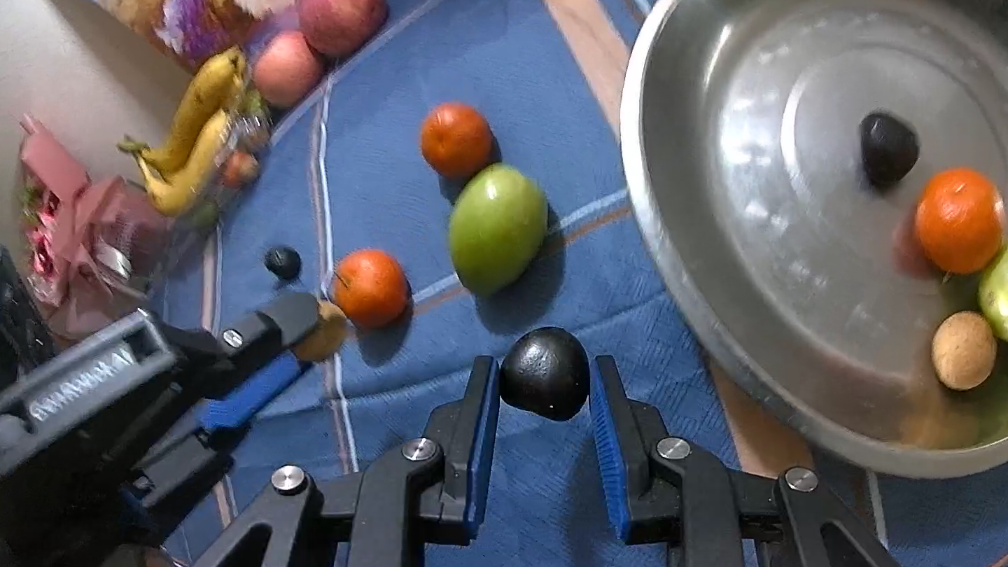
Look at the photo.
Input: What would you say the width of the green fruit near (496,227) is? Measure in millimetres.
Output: Approximately 38 mm.
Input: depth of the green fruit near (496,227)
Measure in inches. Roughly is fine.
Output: 6 in or so.
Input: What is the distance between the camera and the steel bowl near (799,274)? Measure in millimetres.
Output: Roughly 135 mm.
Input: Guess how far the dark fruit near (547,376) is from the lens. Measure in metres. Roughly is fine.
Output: It's roughly 0.12 m from the lens.
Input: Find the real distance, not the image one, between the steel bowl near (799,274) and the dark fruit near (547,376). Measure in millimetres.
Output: Approximately 97 mm.
